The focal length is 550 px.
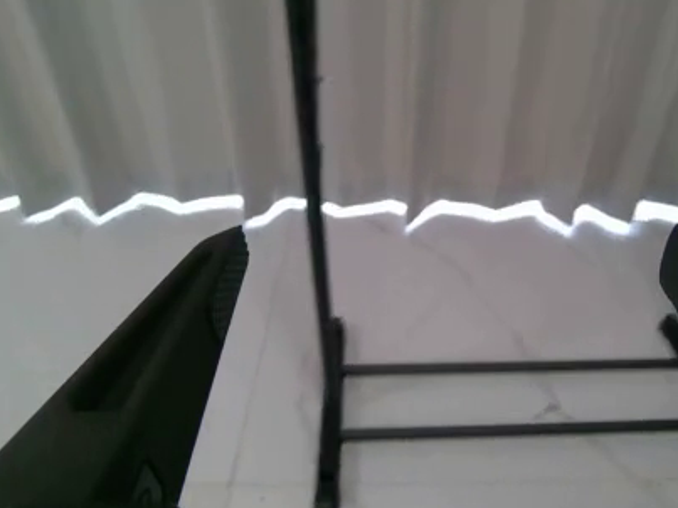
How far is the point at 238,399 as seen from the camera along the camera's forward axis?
41.12 inches

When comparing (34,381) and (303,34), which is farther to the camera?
(34,381)

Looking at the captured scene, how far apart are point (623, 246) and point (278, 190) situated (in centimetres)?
93.4

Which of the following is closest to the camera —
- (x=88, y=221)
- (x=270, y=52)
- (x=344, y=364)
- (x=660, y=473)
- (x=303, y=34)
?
(x=303, y=34)

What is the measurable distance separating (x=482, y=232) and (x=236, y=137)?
668mm

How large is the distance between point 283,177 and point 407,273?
45.0cm

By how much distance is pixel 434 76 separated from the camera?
1305 millimetres

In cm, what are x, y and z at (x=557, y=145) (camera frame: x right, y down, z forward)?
(56.7, -28.2, 136.4)

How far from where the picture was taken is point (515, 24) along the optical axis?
1202mm

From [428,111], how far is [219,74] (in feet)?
1.629

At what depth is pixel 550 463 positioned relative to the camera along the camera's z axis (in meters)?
0.896

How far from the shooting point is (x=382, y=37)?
1.256 m

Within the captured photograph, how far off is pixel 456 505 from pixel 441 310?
1.463ft

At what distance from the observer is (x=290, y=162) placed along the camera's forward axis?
1469mm

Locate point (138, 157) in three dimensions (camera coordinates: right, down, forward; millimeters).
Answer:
(-514, -252, 1507)

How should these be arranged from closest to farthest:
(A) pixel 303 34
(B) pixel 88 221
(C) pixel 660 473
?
(A) pixel 303 34, (C) pixel 660 473, (B) pixel 88 221

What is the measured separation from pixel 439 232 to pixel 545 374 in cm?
51.0

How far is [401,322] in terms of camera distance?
117.8 centimetres

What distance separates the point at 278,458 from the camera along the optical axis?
943 millimetres

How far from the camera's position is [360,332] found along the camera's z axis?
45.72 inches

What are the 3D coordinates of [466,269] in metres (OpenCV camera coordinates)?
(0.313, 0.039, 1.310)

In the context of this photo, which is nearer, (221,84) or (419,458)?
(419,458)

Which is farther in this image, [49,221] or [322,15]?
[49,221]
